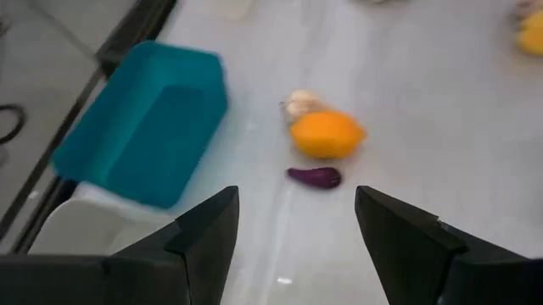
**The orange fruit at pixel (327, 134) vs. the pale bulb: which is farther from the gripper fingertips?**
The pale bulb

**Which way — left or right — should the gripper slide to line up with the small purple vegetable?**
Right

**If the robot picked up the pale bulb and carried it over to the small purple vegetable, would it move up or down in the image?**
Down

